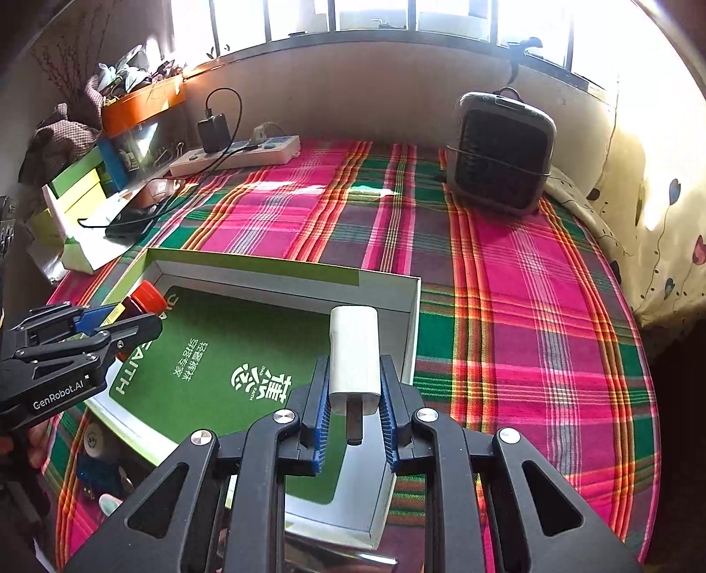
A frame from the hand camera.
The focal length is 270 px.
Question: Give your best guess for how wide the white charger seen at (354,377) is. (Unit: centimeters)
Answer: About 1.9 centimeters.

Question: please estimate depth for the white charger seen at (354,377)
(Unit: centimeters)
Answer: Approximately 9.7 centimeters.

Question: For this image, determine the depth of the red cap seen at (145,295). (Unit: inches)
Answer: Approximately 5.9 inches.

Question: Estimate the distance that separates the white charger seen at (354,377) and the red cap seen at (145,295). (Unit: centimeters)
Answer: About 15.7 centimeters, straight-line.

